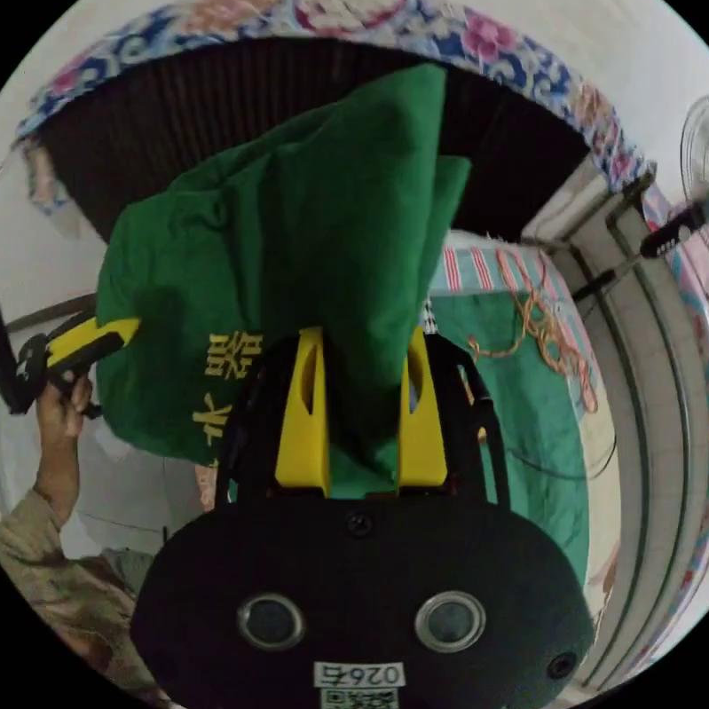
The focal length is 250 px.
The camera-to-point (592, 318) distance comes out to thirty-five inches.
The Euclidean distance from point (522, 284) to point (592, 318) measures thirty-one inches.
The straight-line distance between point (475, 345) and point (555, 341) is eleven inches.
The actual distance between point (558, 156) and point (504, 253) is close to fourteen inches.
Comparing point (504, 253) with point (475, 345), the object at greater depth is point (504, 253).
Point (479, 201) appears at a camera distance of twenty-three inches.
